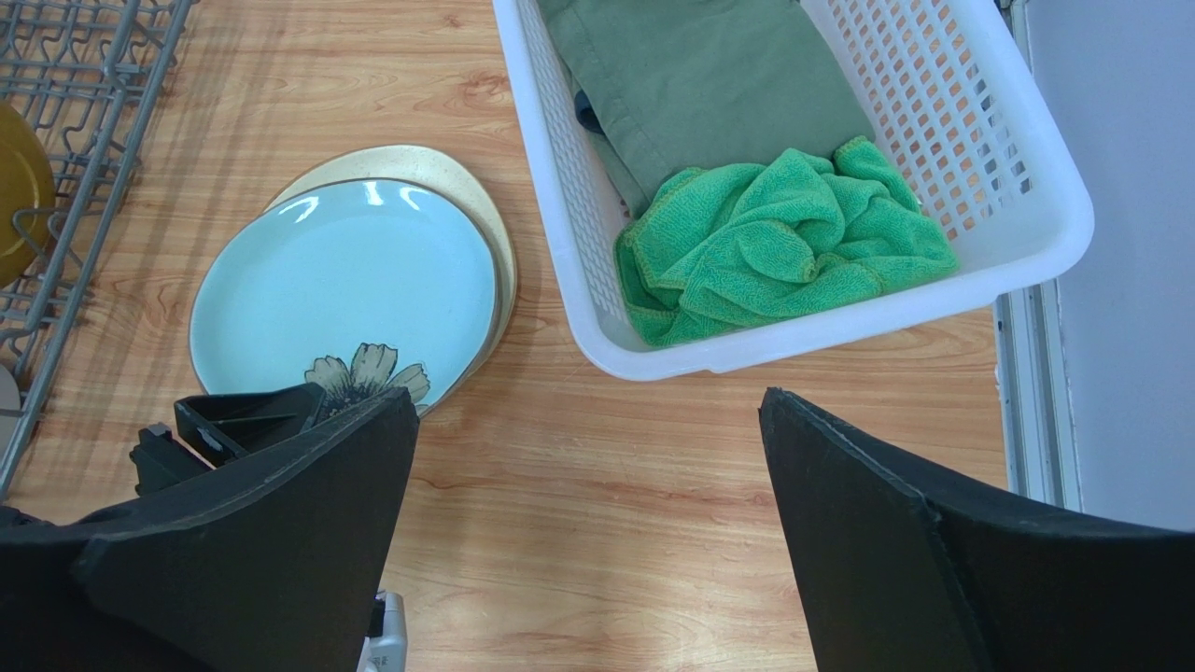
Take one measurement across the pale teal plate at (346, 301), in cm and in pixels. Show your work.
Actual span: about 20.1 cm
Edges: (194, 307), (496, 290)
Span in pixels = sqrt((496 - 194)^2 + (307 - 290)^2) = 302 px
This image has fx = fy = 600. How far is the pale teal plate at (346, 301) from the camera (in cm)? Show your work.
Distance from the camera = focal length * actual span / span in pixels = 600 * 20.1 / 302 = 39.9 cm
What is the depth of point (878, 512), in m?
0.088
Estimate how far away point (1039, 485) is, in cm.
37.7
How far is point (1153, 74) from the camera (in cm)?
36.8
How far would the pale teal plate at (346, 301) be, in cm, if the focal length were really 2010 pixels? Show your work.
Distance from the camera = focal length * actual span / span in pixels = 2010 * 20.1 / 302 = 133.8 cm
